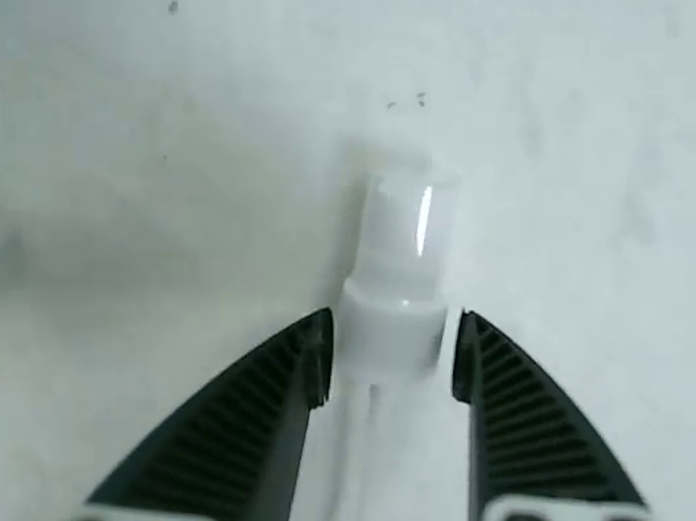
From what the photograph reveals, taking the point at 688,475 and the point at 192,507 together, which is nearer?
the point at 192,507

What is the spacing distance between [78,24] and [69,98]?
15 mm

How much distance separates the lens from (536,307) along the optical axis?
0.138 metres

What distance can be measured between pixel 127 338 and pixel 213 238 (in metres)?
0.033

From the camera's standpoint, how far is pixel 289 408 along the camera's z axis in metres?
0.109

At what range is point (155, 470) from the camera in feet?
0.290

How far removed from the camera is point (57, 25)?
0.122 meters

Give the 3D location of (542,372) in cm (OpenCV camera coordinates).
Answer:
(3.6, 2.1, 10.7)

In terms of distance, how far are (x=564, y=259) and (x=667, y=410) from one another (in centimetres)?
5.1

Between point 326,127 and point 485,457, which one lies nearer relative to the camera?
point 485,457

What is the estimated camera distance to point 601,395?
14.5 centimetres

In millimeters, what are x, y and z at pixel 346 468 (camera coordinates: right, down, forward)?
(0, 54, 154)

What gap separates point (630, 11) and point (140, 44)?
0.322ft

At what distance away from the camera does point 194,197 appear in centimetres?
13.2

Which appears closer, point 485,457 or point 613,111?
point 485,457

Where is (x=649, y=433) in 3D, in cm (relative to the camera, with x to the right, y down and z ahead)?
(7.7, 4.4, 14.8)

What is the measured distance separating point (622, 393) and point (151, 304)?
0.381 feet

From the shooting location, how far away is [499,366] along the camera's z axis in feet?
0.365

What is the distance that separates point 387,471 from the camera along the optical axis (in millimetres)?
154

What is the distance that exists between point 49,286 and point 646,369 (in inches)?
5.60

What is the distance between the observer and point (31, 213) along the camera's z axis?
134 mm
